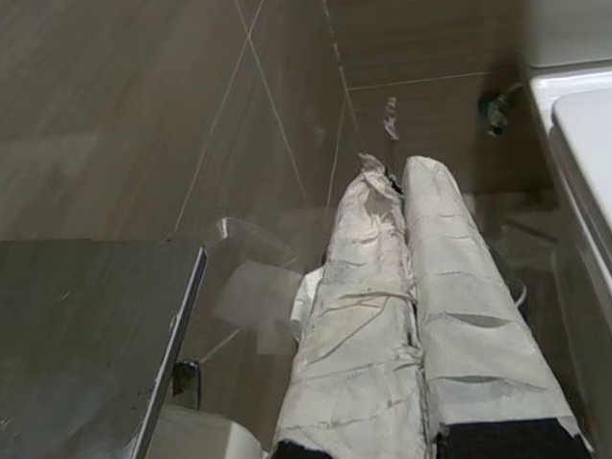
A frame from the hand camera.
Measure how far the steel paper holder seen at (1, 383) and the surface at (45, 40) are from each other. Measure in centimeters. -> roughly 18.9 cm
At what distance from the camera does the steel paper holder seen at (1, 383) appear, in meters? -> 0.208 m, roughly.
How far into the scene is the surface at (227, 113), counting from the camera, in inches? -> 21.8 in from the camera.
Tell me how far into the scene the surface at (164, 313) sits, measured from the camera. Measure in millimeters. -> Approximately 215 mm.
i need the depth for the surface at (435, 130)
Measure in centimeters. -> Around 110.9 cm.
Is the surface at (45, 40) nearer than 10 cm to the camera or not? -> Nope
